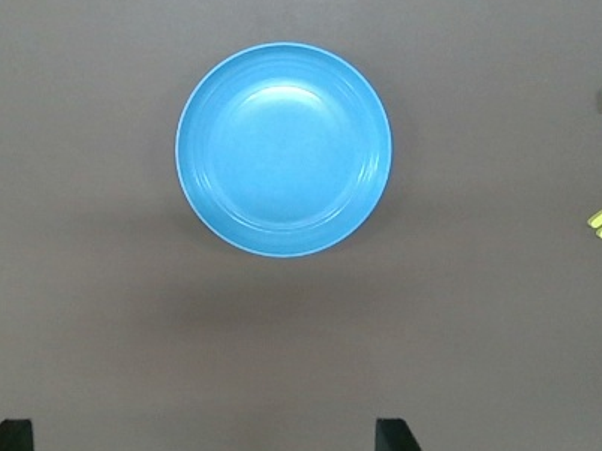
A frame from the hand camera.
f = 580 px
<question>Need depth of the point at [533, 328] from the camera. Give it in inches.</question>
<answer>Around 24.1 inches.</answer>
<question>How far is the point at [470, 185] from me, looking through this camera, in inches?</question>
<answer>About 22.6 inches.</answer>
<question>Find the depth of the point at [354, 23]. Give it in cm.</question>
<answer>Maybe 53.0 centimeters.</answer>
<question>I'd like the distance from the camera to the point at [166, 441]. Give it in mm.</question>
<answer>Roughly 625 millimeters.</answer>
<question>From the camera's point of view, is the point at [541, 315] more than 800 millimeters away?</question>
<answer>nope</answer>
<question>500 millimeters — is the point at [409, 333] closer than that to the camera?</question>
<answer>nope</answer>
